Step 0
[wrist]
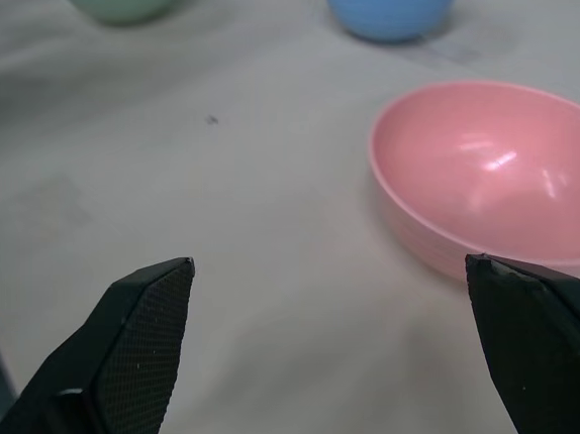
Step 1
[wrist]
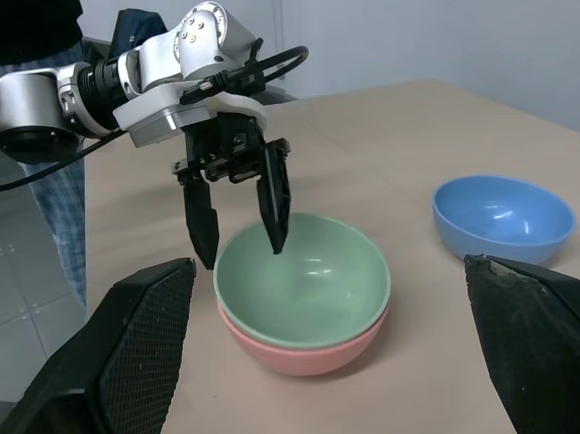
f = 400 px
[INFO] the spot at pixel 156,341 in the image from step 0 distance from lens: 3.0 in
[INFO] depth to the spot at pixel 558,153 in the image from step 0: 9.0 in
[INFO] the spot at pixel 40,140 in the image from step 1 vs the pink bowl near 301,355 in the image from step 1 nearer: the pink bowl near 301,355 in the image from step 1
